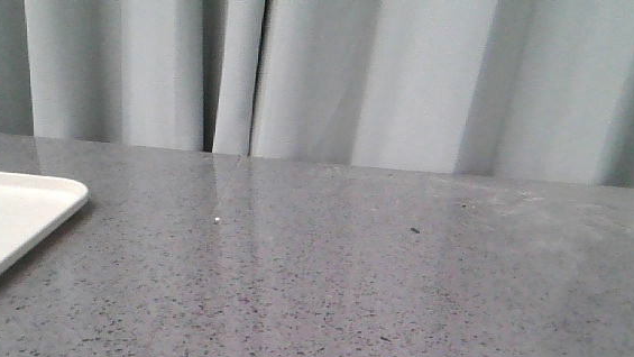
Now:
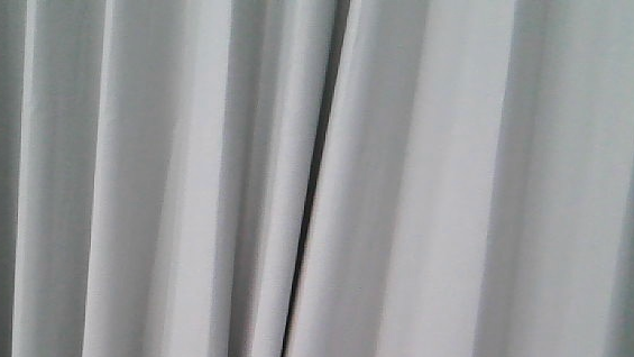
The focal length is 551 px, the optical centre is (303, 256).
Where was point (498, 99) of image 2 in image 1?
out of view
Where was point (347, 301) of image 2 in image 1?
out of view
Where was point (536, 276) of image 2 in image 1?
out of view
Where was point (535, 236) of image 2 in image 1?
out of view
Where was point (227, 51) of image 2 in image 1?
out of view
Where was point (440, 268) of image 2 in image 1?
out of view
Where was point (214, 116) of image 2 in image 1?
out of view
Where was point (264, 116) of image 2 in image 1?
out of view
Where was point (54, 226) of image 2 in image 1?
out of view
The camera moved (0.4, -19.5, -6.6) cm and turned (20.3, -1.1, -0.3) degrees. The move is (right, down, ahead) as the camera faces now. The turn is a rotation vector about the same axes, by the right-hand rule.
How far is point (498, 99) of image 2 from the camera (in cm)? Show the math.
Same point in image 1: out of view, so can't triangulate
Depth by eye ≈ 64.6 cm
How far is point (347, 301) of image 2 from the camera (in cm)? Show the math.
Same point in image 1: out of view, so can't triangulate
Depth by eye ≈ 70.1 cm
